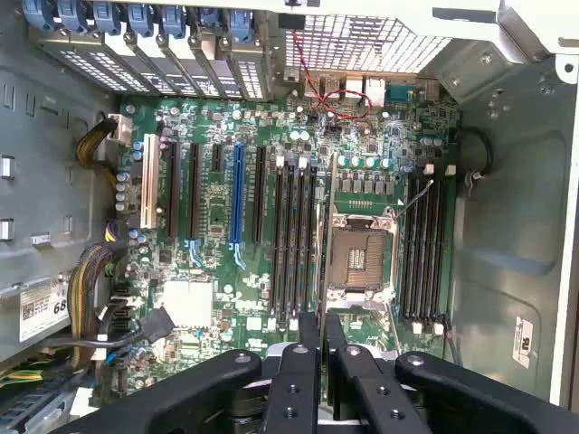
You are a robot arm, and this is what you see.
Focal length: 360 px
- So how far is the spot at pixel (206, 61) from the silver processor socket at (357, 258)?
- It comes to 21.2 cm.
- Say which is more distant from the camera: the silver processor socket at (357, 258) or the spot at pixel (131, 62).
- The silver processor socket at (357, 258) is farther.
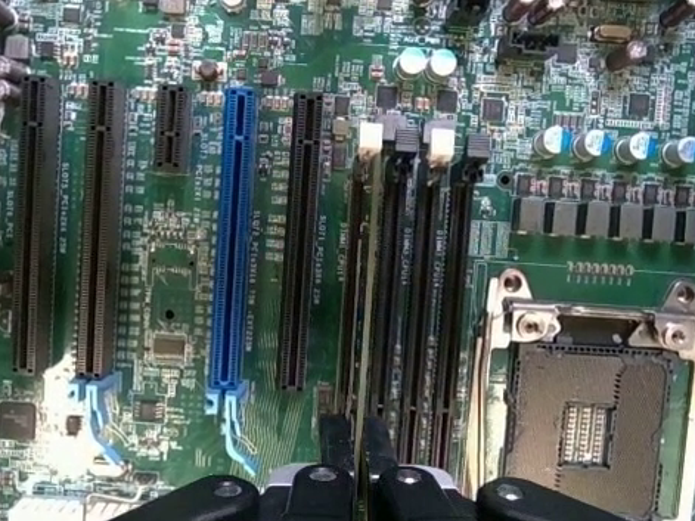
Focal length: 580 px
- So how far is the spot at pixel (424, 233) from the ram at (362, 292)?
- It comes to 2.6 cm.
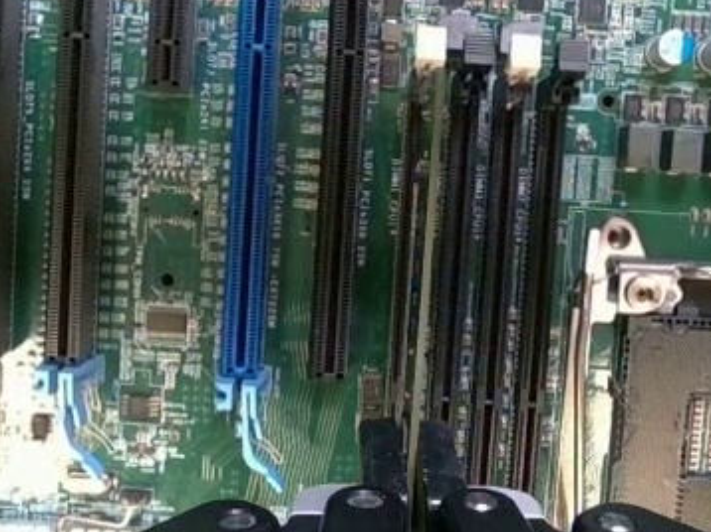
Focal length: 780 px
- So how far is the ram at (416, 314) from the spot at pixel (340, 362)?
- It comes to 2.1 cm.
